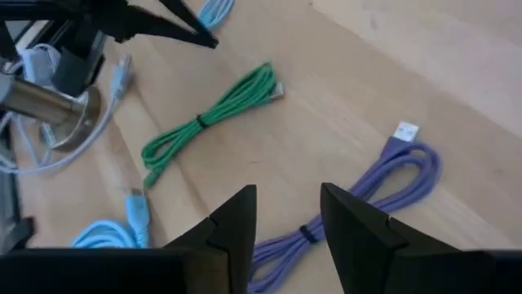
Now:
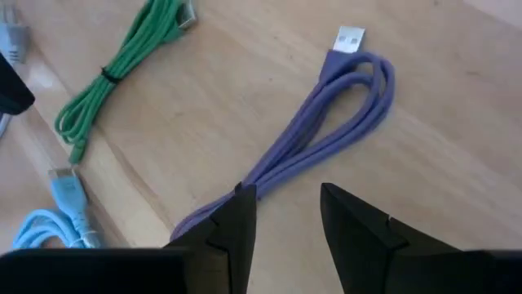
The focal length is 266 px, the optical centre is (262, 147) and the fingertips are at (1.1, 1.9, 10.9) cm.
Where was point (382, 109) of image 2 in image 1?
[428, 187]
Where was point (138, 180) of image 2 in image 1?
[202, 209]
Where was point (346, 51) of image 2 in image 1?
[403, 139]
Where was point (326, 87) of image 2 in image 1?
[386, 164]
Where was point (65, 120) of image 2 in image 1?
[151, 148]
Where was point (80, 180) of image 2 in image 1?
[147, 201]
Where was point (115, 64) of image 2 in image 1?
[210, 113]
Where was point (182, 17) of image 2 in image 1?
[273, 91]
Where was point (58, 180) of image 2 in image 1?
[132, 197]
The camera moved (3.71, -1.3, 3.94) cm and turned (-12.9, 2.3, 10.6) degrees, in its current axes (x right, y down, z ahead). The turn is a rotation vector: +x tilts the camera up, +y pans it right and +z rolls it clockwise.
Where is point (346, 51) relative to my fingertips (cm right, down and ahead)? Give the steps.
Same point in image 1: (403, 139)
Lens distortion: small
With the camera's turn undone = (403, 139) rotated by (12.9, -2.3, -10.6) degrees = (386, 53)
Shift in x = 386 − 346 = 40 px
Pixels from centre = 386 − 262 = 124 px
Depth = (focal length × move right − pixels from centre × move ahead) / shift = (266 × 3.71 − 124 × 3.94) / 40 = (986.86 − 488.56) / 40 = 498.3 / 40 = 12.5 cm
Right of the camera = (x − centre x) × depth / focal length = (346 − 262) × 12.5 / 266 = 3.9 cm
Down from the camera = (y − centre y) × depth / focal length = (51 − 147) × 12.5 / 266 = -4.5 cm
From the fingertips = (right, down, depth) − fingertips = (3.9, -4.5, 12.5) − (1.1, 1.9, 10.9) = (2.8, -6.4, 1.6) cm
Is that point where the fingertips would close? no
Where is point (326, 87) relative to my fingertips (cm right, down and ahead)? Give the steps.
Same point in image 1: (386, 164)
Lens distortion: small
With the camera's turn undone = (386, 164) rotated by (12.9, -2.3, -10.6) degrees = (371, 82)
Shift in x = 371 − 326 = 45 px
Pixels from centre = 371 − 262 = 109 px
Depth = (focal length × move right − pixels from centre × move ahead) / shift = (266 × 3.71 − 109 × 3.94) / 45 = (986.86 − 429.46) / 45 = 557.4 / 45 = 12.4 cm
Right of the camera = (x − centre x) × depth / focal length = (326 − 262) × 12.4 / 266 = 3.0 cm
Down from the camera = (y − centre y) × depth / focal length = (87 − 147) × 12.4 / 266 = -2.8 cm
From the fingertips = (right, down, depth) − fingertips = (3.0, -2.8, 12.4) − (1.1, 1.9, 10.9) = (1.9, -4.7, 1.5) cm
Is that point where the fingertips would close? no
